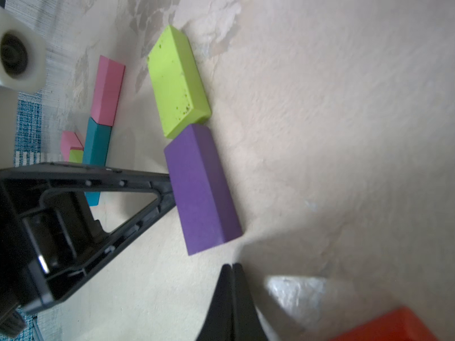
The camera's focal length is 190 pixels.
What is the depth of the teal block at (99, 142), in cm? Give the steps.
True size ≈ 2.6 cm
Opposite edges: (85, 140), (108, 144)
Size in pixels = √((108 − 85)² + (144 − 140)²) = 23 px
Depth = focal length × true size / size in pixels = 190 × 2.6 / 23 = 21.5 cm
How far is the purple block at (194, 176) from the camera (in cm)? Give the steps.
True size ≈ 5.9 cm
Opposite edges: (181, 132), (216, 245)
Size in pixels = √((216 − 181)² + (245 − 132)²) = 118 px
Depth = focal length × true size / size in pixels = 190 × 5.9 / 118 = 9.5 cm
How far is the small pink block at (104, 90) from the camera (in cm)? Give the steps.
True size ≈ 2.7 cm
Opposite edges: (94, 88), (119, 93)
Size in pixels = √((119 − 94)² + (93 − 88)²) = 25 px
Depth = focal length × true size / size in pixels = 190 × 2.7 / 25 = 20.5 cm
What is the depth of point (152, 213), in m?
0.122
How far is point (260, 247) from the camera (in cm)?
9.2
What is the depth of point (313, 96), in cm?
7.8
